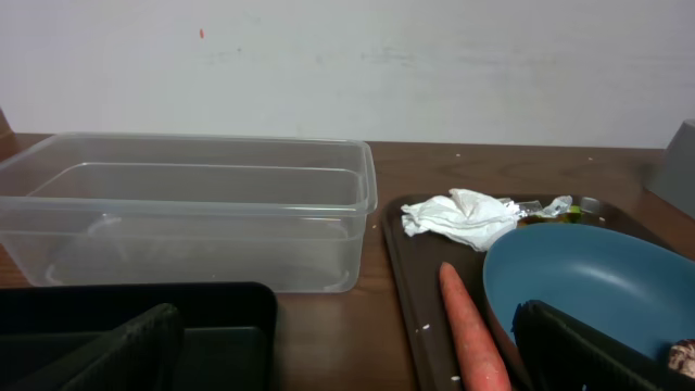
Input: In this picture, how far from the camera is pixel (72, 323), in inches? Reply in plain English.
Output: The estimated depth of pixel (72, 323) from the camera is 10.5 inches.
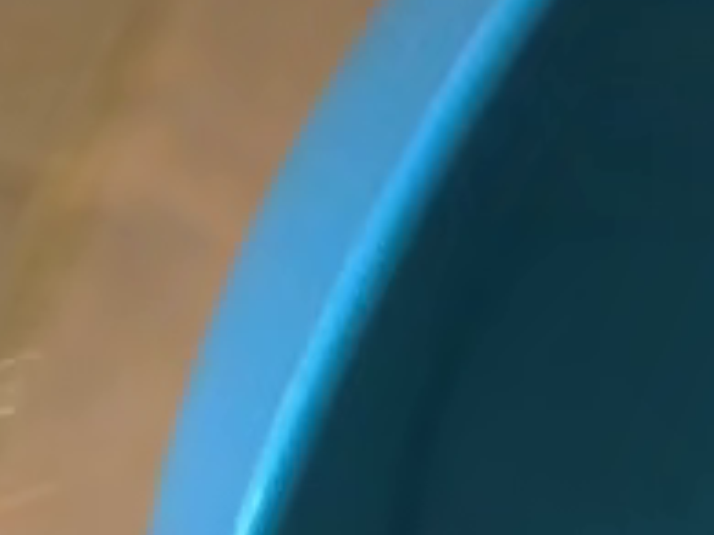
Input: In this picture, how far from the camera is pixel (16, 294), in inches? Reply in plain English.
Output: The estimated depth of pixel (16, 294) from the camera is 24.4 inches.
